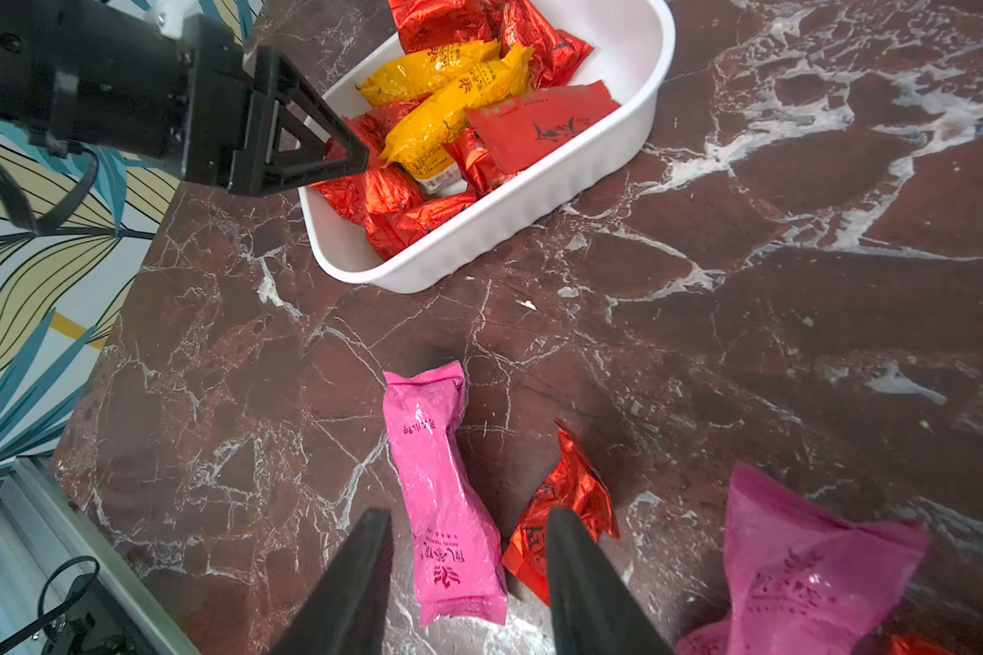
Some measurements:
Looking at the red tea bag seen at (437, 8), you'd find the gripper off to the right in this shot.
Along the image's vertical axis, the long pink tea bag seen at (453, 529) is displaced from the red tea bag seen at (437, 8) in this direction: down.
